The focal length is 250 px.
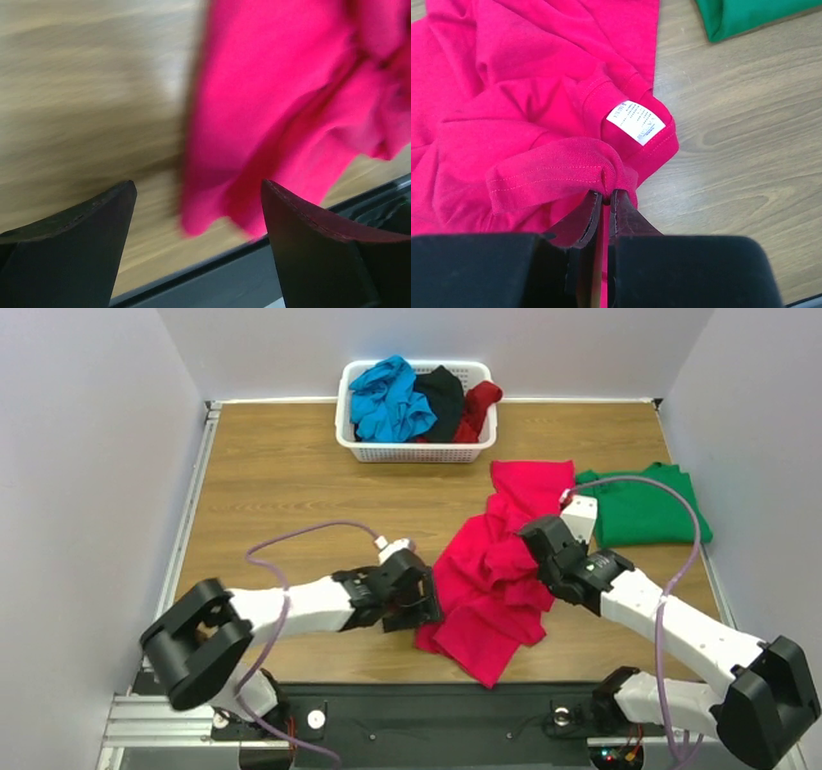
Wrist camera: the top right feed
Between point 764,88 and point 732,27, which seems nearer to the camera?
point 732,27

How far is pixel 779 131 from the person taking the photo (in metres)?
0.249

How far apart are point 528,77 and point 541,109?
1.18 inches

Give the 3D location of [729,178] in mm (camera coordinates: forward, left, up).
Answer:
(248, -109, -22)

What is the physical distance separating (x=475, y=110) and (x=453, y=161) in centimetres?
4.4

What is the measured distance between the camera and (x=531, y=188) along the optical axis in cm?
15.4

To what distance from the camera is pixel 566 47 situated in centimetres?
21.1

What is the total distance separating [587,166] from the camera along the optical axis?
0.454ft

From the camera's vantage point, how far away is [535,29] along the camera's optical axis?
0.667 feet

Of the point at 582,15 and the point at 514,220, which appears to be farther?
the point at 582,15

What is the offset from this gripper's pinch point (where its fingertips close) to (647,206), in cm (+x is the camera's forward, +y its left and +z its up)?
(9.5, -3.3, -2.9)

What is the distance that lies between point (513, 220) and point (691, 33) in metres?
0.226

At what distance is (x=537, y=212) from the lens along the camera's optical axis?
0.193 m

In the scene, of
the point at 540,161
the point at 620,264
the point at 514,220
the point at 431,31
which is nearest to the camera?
the point at 620,264

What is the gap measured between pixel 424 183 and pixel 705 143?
24.6 cm

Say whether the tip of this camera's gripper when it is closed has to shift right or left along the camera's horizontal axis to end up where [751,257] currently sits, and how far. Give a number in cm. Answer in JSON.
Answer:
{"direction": "right", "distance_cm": 2.2}

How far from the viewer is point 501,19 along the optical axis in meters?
0.199

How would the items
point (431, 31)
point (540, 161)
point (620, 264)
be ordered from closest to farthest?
point (620, 264), point (540, 161), point (431, 31)

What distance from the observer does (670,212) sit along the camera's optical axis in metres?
0.246

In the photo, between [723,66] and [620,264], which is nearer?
[620,264]

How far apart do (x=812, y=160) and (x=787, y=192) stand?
42 millimetres

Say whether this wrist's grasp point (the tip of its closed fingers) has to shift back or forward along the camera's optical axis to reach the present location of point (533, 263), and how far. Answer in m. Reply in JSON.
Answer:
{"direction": "back", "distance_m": 0.116}

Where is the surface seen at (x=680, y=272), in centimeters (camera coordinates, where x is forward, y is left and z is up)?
(3.1, -0.8, -1.4)

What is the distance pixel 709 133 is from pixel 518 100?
17.6cm

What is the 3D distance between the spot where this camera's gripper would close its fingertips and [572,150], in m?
0.030

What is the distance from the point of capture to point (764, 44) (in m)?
0.244

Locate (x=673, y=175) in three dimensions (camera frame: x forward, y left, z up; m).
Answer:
(0.244, -0.053, -0.019)
